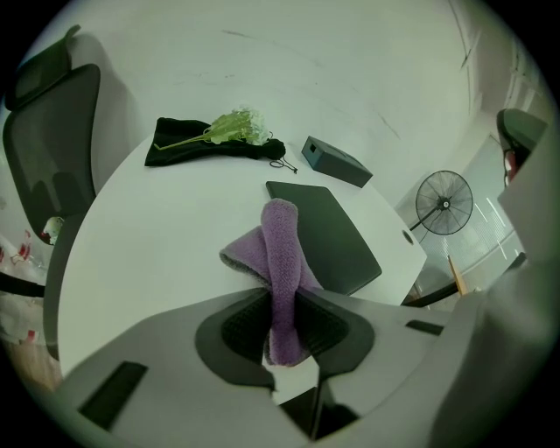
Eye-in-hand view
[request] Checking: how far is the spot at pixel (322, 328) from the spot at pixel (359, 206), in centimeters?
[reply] roughly 36.3 centimeters
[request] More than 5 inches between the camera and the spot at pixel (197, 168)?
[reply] yep
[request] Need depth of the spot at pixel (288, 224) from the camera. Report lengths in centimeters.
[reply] roughly 11.1 centimeters
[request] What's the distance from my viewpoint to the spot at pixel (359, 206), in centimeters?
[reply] roughly 34.6 centimeters
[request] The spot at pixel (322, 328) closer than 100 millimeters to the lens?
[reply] yep
